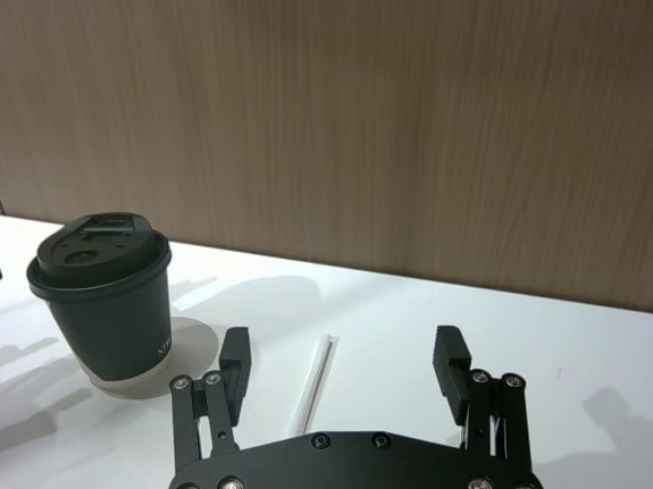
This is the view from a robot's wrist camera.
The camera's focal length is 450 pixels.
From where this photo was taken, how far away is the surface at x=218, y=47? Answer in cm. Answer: 38.2 centimetres
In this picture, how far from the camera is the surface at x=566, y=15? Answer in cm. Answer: 28.6 centimetres
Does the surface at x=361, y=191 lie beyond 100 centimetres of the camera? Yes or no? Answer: no
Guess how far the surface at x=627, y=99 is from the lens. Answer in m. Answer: 0.302 metres
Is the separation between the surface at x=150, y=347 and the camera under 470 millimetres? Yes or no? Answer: yes
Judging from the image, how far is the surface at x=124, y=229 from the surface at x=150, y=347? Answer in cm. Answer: 8.8 centimetres
